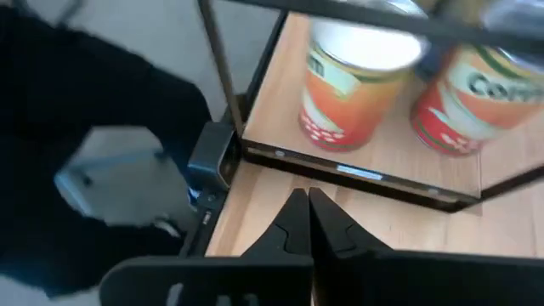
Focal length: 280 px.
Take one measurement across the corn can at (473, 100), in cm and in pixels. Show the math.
Physical span ≈ 5.9 cm
Edges: (438, 75), (511, 128)
Span in pixels = √((511 − 438)² + (128 − 75)²) = 90 px
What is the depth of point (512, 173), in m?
0.265
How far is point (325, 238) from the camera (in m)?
0.072
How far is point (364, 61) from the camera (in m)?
0.144
